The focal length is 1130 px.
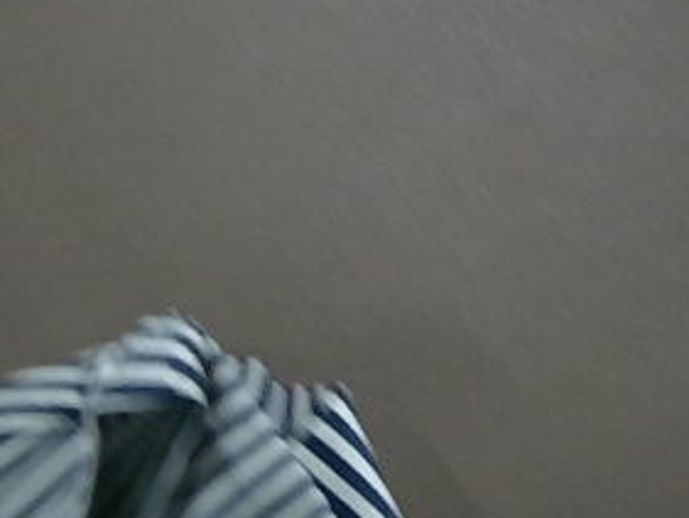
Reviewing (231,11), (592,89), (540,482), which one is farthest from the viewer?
(231,11)

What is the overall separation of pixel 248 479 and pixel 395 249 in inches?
2.43

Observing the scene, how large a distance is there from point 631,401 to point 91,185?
138 mm

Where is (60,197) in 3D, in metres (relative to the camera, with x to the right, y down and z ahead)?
(-0.070, -0.015, 0.280)

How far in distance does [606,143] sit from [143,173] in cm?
11.1

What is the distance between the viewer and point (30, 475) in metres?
0.244

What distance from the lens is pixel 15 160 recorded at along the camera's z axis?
0.943ft

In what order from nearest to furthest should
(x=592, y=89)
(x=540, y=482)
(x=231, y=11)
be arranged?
(x=540, y=482), (x=592, y=89), (x=231, y=11)

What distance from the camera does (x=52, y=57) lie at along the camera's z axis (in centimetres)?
29.4

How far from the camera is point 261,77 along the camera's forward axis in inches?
10.89

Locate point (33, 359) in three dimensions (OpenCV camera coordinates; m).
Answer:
(-0.073, 0.024, 0.268)

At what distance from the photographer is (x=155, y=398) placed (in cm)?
23.9

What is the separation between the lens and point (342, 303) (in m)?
0.254

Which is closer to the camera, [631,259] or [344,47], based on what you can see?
[631,259]

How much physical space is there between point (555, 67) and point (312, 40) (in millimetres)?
60

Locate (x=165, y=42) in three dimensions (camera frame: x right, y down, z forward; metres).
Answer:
(-0.045, -0.055, 0.287)

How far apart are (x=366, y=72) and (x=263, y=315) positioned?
63 millimetres

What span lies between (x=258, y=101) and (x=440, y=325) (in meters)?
0.073

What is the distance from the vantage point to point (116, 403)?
0.796ft

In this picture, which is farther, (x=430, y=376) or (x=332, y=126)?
(x=332, y=126)

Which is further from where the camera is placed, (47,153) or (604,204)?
(47,153)

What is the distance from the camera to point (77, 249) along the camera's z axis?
27.5cm

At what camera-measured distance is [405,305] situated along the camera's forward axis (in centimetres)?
25.0
